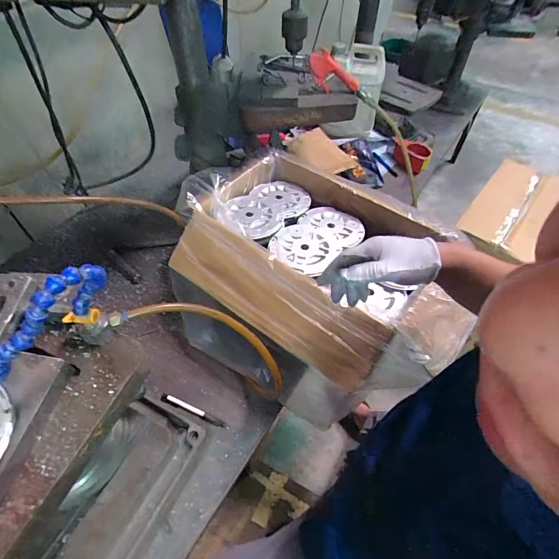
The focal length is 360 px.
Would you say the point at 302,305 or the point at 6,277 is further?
the point at 302,305

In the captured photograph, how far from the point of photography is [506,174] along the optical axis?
1141 millimetres

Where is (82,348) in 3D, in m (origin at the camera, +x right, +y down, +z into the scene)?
(-0.227, 0.079, 0.412)

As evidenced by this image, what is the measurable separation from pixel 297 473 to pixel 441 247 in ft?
3.483

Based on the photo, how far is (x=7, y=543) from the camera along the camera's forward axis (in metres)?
0.309

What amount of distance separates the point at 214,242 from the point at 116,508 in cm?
44.5

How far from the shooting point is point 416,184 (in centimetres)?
111.6

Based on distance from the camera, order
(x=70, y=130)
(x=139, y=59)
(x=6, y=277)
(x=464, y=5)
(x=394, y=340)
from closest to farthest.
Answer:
1. (x=6, y=277)
2. (x=394, y=340)
3. (x=139, y=59)
4. (x=70, y=130)
5. (x=464, y=5)

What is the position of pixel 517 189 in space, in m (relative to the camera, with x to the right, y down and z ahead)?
(0.745, -0.281, 1.123)

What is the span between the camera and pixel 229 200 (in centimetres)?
75.1

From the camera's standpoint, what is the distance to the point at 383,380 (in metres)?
0.571

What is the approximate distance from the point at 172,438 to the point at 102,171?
105.3cm

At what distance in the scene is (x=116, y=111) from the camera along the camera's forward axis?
1119 millimetres

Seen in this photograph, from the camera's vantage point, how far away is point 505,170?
1150 millimetres

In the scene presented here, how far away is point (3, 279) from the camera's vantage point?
1.362 feet

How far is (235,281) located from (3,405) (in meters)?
0.373

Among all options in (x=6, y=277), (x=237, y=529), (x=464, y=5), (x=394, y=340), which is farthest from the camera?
(x=464, y=5)

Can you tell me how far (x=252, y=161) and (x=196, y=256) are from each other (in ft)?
0.895

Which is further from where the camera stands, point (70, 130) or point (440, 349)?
point (70, 130)

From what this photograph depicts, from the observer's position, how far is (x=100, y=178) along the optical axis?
4.274ft

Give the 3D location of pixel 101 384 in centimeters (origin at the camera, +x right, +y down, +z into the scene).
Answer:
(-19.3, 11.4, 38.9)

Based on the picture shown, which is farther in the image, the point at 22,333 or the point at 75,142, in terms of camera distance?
the point at 75,142

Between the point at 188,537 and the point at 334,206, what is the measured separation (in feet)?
2.163
